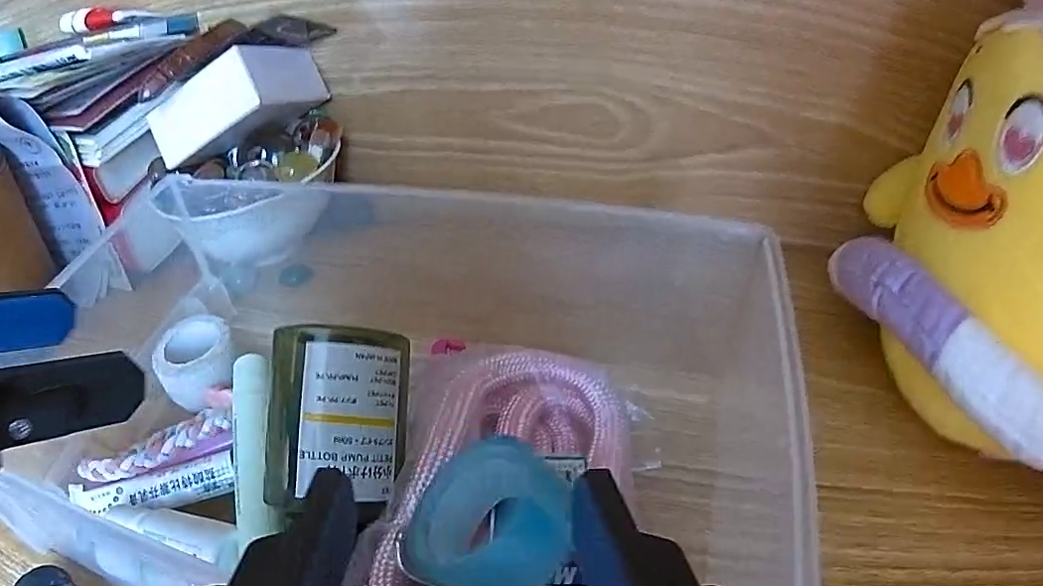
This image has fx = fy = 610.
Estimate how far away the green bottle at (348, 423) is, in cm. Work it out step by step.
True span ≈ 3.9 cm
Edges: (268, 419), (405, 427)
Span in the image = sqrt((405 - 268)^2 + (427 - 419)^2) = 137 px
Depth = focal length * true span / span in the image = 610 * 3.9 / 137 = 17.4 cm
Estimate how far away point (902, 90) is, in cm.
22.5
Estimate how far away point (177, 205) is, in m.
0.261
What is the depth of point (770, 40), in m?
0.238
